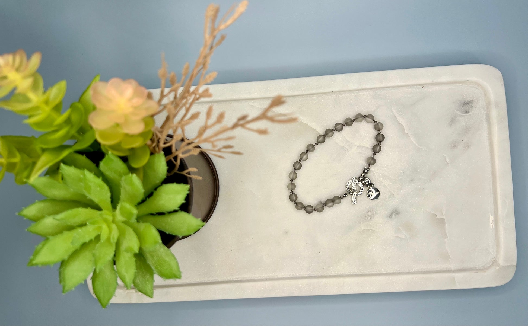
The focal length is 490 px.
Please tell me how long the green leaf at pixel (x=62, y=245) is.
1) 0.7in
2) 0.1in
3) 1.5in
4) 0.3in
3)

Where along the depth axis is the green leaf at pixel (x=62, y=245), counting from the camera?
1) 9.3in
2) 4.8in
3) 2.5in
1)

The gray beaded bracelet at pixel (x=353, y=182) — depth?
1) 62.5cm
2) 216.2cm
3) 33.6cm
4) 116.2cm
3)

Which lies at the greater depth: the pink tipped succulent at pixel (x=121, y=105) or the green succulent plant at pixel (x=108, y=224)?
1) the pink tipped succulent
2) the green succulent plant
2)

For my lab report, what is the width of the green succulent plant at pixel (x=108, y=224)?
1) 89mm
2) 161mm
1)

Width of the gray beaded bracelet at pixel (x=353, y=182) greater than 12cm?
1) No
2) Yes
1)

